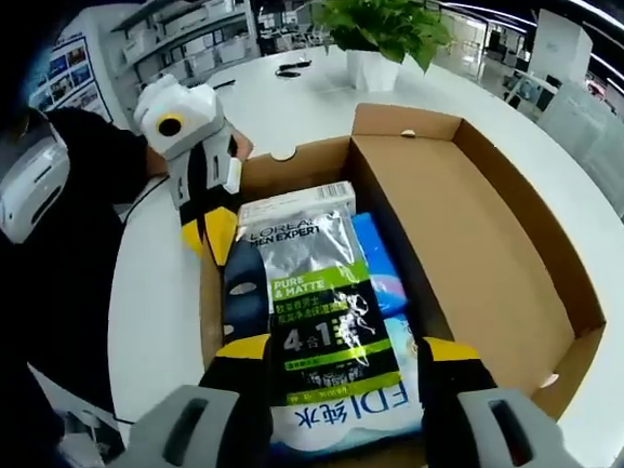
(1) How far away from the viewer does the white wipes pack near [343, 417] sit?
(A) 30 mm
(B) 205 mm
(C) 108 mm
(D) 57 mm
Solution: C
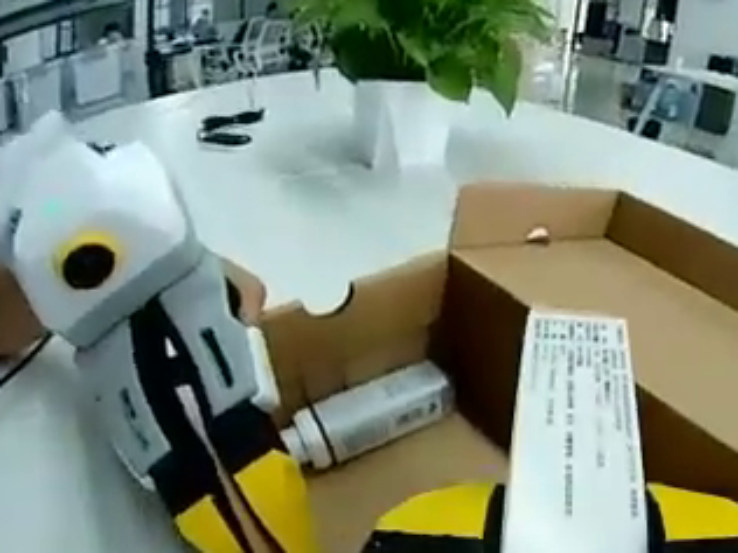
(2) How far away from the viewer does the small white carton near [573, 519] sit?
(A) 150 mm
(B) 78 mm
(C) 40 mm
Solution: B
